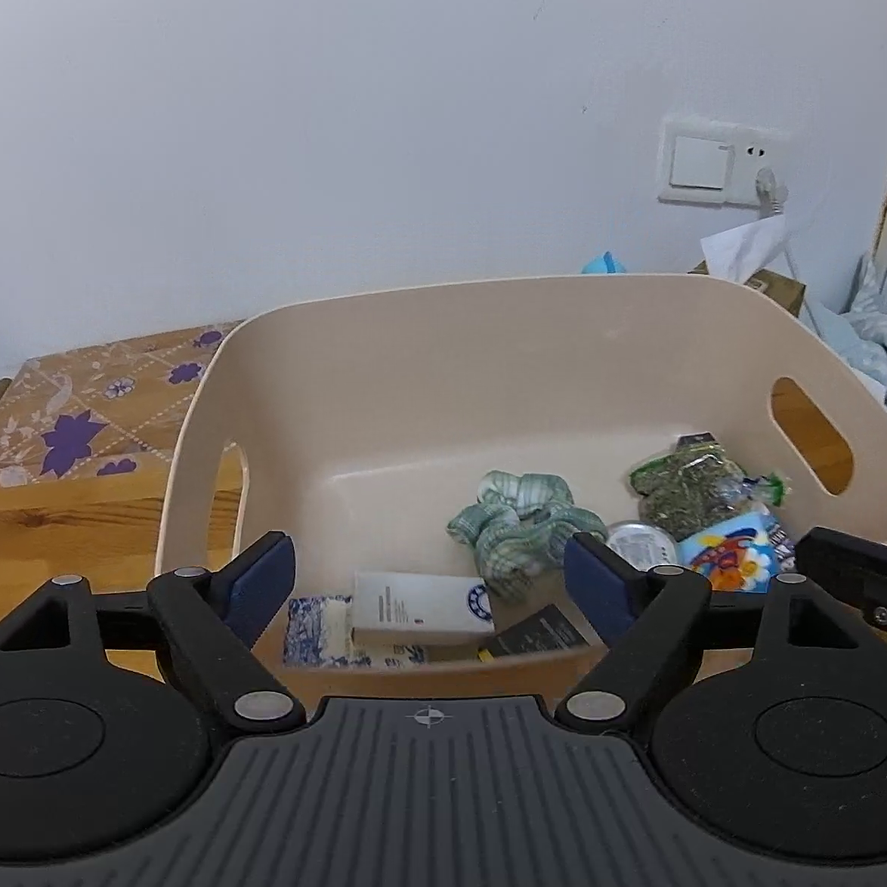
To place the green cloth seen at 522,520 at the beige bin seen at 366,412, the robot would have to move it horizontally to the left in the image.
Looking at the image, the white box seen at 421,610 is positioned relative to the beige bin seen at 366,412 in this vertical direction: down.
In camera directions, the white box seen at 421,610 must be moved to the green cloth seen at 522,520 by 5.0 cm to the right, 2.8 cm up and 5.1 cm forward.
